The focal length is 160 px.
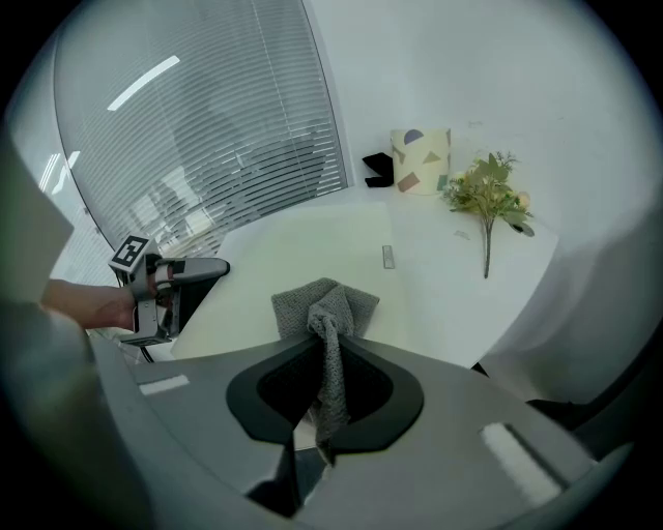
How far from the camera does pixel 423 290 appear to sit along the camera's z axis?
0.601ft

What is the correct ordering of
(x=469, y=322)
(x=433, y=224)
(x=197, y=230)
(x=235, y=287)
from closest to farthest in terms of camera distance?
(x=469, y=322) → (x=235, y=287) → (x=433, y=224) → (x=197, y=230)

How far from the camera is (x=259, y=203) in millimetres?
542

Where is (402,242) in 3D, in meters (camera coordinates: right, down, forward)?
(0.126, -0.033, 0.263)

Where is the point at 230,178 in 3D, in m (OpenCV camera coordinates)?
(-0.354, -0.291, 0.453)

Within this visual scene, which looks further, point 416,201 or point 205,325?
point 416,201

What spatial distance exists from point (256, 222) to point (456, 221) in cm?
59.4

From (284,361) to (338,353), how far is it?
0.126 feet

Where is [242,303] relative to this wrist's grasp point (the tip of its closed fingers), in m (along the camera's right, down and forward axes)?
(-0.092, -0.006, 0.051)

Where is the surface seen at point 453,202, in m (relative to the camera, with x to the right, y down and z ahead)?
(0.298, -0.146, 0.314)

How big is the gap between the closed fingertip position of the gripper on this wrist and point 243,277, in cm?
14.0

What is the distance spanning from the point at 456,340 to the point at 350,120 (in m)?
0.637

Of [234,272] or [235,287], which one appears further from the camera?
[234,272]

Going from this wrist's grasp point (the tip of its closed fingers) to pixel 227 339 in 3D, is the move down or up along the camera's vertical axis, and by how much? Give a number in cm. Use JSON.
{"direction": "down", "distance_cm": 2.3}

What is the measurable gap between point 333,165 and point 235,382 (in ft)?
2.112

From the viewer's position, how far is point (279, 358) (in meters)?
0.068

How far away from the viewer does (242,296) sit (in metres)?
0.166

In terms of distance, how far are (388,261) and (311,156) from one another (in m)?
0.529

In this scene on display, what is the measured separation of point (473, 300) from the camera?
14.9 centimetres

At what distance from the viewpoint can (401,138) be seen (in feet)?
1.089

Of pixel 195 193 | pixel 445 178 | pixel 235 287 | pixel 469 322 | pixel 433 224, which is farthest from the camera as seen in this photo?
pixel 195 193

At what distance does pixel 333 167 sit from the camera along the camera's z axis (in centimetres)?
54.3

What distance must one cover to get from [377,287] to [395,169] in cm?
44.9

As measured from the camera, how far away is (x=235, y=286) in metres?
0.180

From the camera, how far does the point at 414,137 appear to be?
0.304m

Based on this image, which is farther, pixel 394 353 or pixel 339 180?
pixel 339 180

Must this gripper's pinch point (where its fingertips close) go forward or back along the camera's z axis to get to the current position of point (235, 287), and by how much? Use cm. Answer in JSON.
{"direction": "forward", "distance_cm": 7.3}
